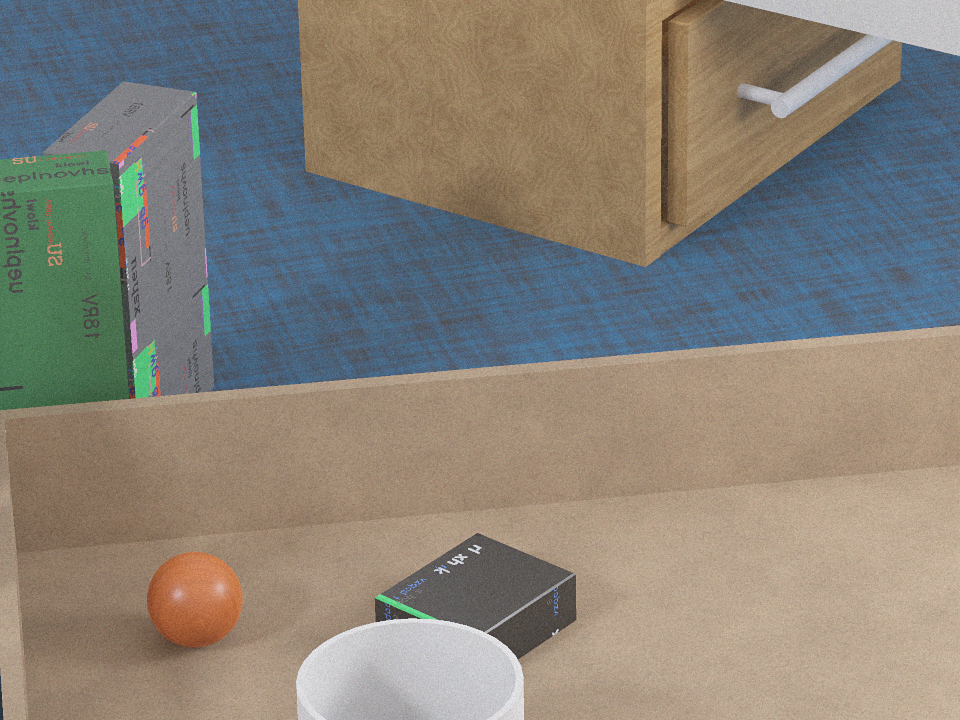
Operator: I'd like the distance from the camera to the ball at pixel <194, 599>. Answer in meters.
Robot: 1.62
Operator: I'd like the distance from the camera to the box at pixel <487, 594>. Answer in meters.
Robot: 1.63
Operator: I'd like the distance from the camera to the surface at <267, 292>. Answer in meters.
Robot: 1.95
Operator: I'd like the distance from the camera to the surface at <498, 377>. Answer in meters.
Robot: 1.71
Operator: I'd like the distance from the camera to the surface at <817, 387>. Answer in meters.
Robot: 1.74
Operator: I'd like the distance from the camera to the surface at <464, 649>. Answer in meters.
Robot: 1.51
